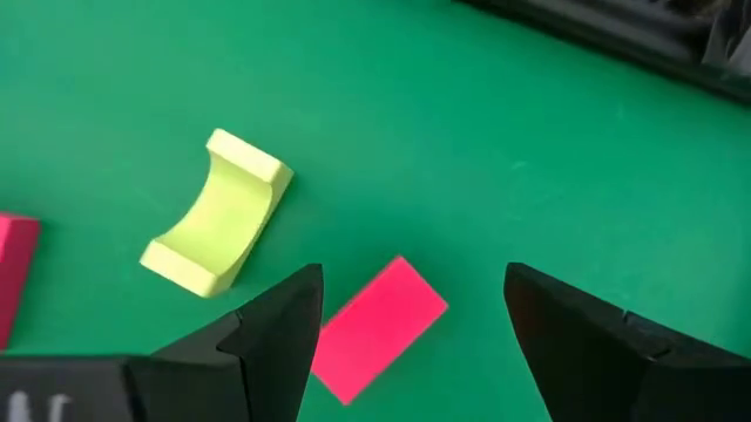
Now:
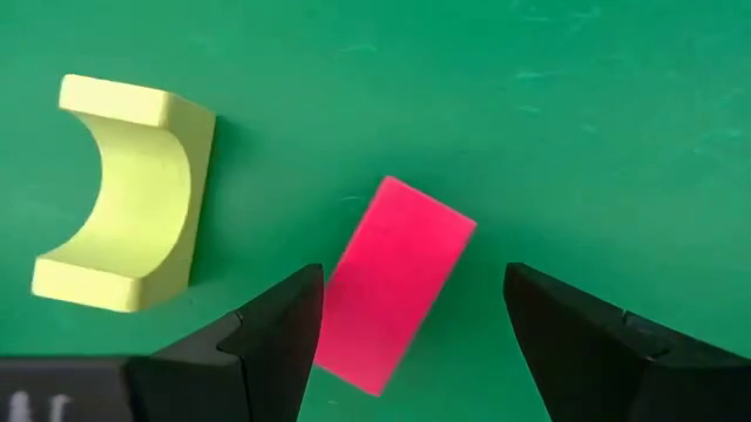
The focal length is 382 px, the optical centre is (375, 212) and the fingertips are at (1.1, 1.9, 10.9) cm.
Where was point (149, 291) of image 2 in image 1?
[218, 285]
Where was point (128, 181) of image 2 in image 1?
[220, 200]
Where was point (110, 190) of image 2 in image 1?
[206, 204]
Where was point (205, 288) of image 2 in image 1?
[242, 291]
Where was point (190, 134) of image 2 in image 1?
[278, 186]
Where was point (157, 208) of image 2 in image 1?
[233, 225]
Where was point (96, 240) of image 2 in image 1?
[188, 238]
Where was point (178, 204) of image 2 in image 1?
[249, 229]
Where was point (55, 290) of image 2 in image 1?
[160, 266]
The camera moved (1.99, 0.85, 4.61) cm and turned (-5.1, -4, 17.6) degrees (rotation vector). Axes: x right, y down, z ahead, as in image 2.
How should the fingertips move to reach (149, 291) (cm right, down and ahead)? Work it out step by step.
In image 1: (218, 285)
Lens distortion: small
Corrected for the turn = (218, 285) rotated by (5.1, 4, -17.6) degrees = (273, 288)
Shift in x = 273 - 149 = 124 px
Pixels from centre = 273 - 375 = -102 px
Depth = (focal length * move right - pixels from centre * move ahead) / shift = (382 * 1.99 - (-102) * 4.61) / 124 = (760.18 - (-470.22)) / 124 = 1230.4 / 124 = 9.9 cm
Right of the camera = (x - centre x) * depth / focal length = (149 - 375) * 9.9 / 382 = -5.9 cm
Down from the camera = (y - centre y) * depth / focal length = (291 - 212) * 9.9 / 382 = 2.0 cm
Offset = (right, down, depth) - fingertips = (-5.9, 2.0, 9.9) - (1.1, 1.9, 10.9) = (-7.0, 0.1, -1.0) cm
Between the fingers? no
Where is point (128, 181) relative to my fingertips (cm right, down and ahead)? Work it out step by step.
In image 1: (220, 200)
Lens distortion: small
Corrected for the turn = (220, 200) rotated by (5.1, 4, -17.6) degrees = (248, 210)
Shift in x = 248 - 128 = 120 px
Pixels from centre = 248 - 375 = -127 px
Depth = (focal length * move right - pixels from centre * move ahead) / shift = (382 * 1.99 - (-127) * 4.61) / 120 = (760.18 - (-585.47)) / 120 = 1345.65 / 120 = 11.2 cm
Right of the camera = (x - centre x) * depth / focal length = (128 - 375) * 11.2 / 382 = -7.2 cm
Down from the camera = (y - centre y) * depth / focal length = (181 - 212) * 11.2 / 382 = -0.9 cm
Offset = (right, down, depth) - fingertips = (-7.2, -0.9, 11.2) - (1.1, 1.9, 10.9) = (-8.3, -2.8, 0.3) cm
Between the fingers? no
